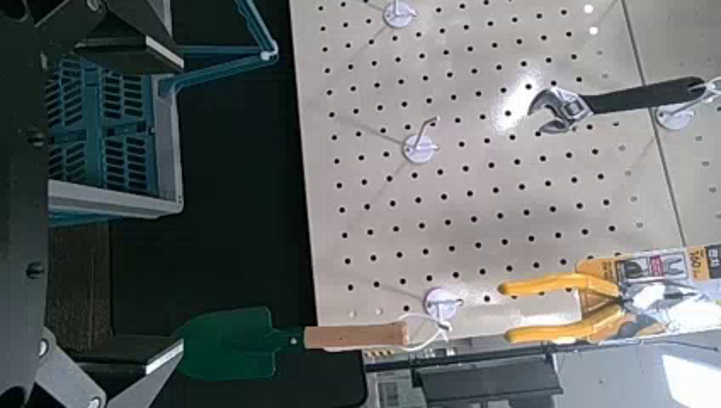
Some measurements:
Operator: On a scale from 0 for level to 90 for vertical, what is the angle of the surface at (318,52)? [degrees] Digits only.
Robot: 1
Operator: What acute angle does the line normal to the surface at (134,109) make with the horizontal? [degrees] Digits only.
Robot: 85
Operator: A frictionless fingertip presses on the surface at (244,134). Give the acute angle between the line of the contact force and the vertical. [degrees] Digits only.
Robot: 0
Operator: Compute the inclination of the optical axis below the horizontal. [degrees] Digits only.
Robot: 80
